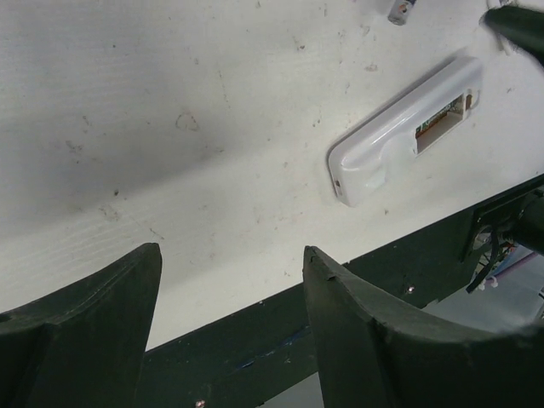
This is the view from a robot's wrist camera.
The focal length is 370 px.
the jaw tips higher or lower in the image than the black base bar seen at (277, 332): Higher.
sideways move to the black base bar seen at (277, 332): Right: 3.2 cm.
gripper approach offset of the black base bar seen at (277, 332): 3.3 cm.
